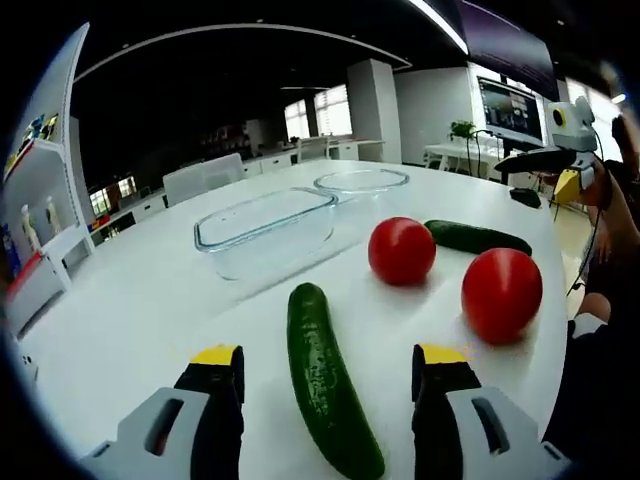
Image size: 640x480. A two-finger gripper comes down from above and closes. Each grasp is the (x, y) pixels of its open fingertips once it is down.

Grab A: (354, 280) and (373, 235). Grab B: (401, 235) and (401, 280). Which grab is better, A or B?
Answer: B

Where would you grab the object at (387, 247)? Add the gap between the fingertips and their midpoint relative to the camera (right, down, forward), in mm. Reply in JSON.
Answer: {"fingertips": [[360, 250], [444, 258]], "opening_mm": 85, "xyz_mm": [72, 11, 195]}

